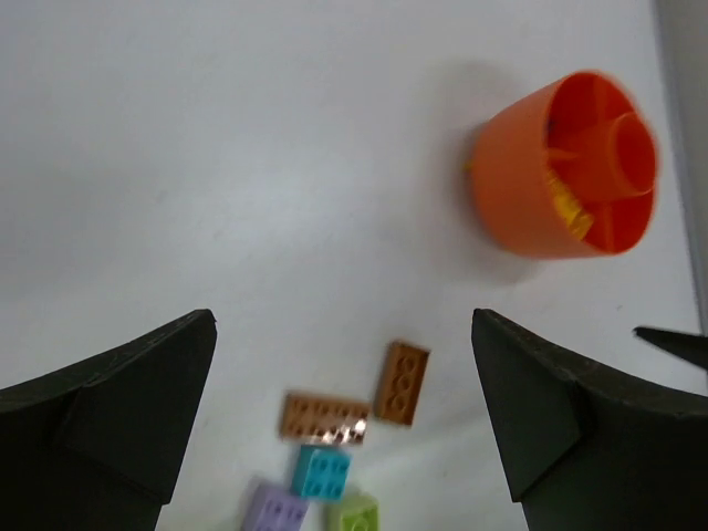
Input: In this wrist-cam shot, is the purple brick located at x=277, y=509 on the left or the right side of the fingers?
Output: Left.
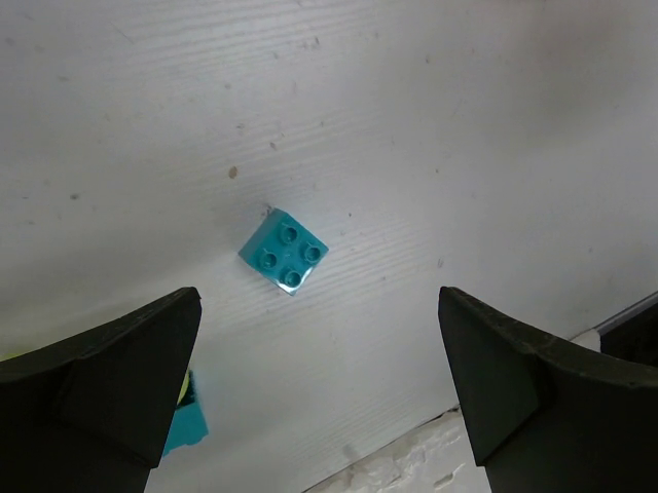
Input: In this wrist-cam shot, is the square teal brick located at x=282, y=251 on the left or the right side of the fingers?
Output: Left.
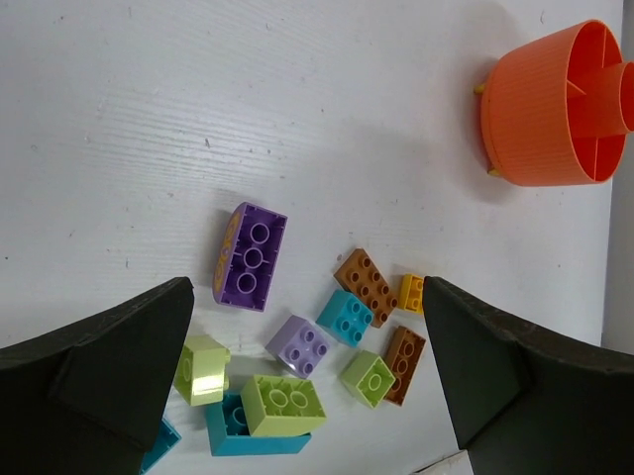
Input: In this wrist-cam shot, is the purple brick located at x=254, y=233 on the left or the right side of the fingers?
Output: Left.
